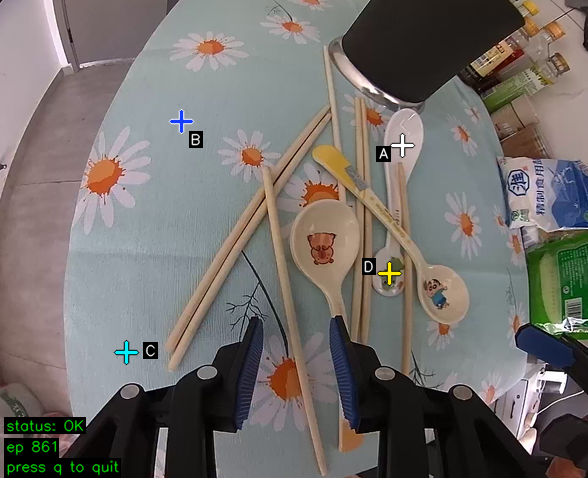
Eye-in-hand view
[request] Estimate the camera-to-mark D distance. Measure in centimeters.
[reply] 15.8 cm
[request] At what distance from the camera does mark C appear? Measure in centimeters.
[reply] 10.2 cm
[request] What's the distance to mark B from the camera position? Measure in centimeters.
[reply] 14.1 cm
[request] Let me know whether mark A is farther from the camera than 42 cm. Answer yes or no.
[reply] No
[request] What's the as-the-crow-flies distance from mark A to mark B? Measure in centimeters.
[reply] 15.5 cm
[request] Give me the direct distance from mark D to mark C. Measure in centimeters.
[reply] 15.9 cm
